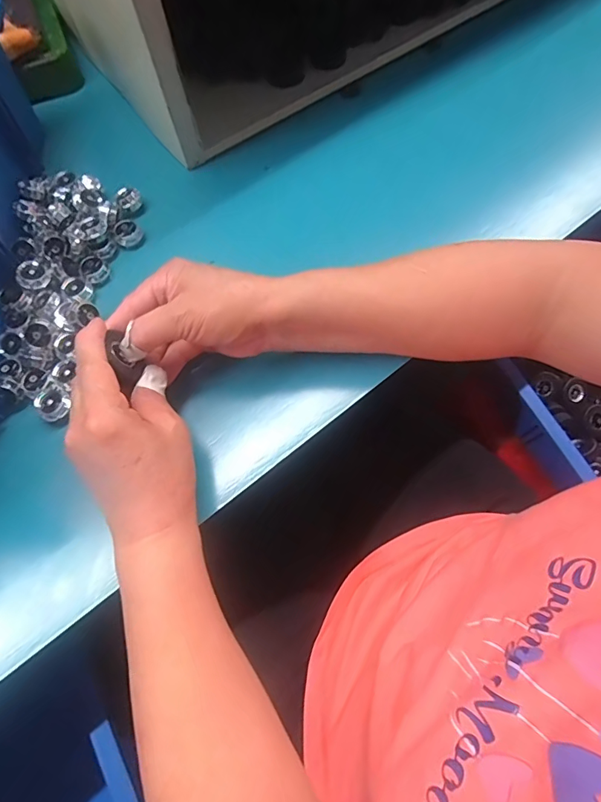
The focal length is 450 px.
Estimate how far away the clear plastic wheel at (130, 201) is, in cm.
43.0
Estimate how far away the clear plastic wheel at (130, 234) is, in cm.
40.6
